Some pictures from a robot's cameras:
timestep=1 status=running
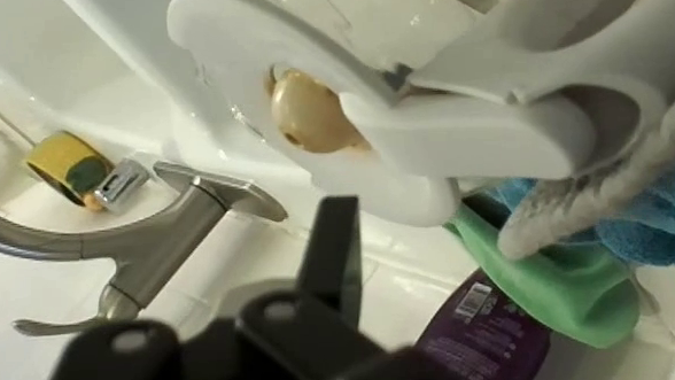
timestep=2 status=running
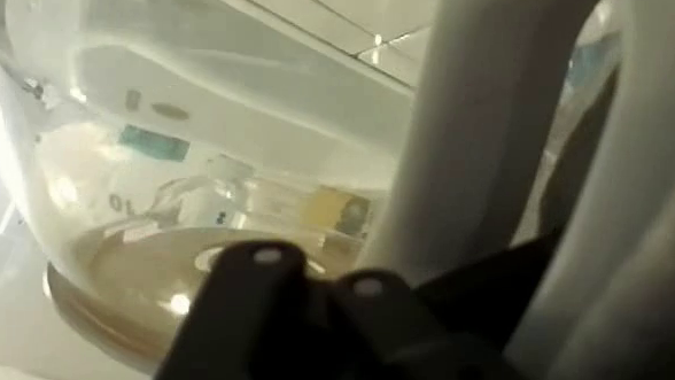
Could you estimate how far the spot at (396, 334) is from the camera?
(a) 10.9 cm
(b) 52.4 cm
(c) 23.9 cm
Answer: a
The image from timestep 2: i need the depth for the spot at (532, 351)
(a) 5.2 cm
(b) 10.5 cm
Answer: b
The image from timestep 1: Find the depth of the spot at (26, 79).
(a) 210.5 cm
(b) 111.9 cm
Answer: b
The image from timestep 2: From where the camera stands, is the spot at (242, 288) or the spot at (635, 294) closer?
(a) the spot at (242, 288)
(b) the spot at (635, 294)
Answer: b
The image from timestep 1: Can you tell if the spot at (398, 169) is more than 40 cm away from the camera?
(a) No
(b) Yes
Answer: a
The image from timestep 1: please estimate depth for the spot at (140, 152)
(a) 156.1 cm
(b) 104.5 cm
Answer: b
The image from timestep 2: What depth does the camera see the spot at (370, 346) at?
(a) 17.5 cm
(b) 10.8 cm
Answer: b
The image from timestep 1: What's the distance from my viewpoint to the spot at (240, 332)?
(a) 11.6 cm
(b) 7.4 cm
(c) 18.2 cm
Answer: a
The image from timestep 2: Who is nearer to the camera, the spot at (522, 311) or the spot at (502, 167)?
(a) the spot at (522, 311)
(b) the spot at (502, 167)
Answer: a
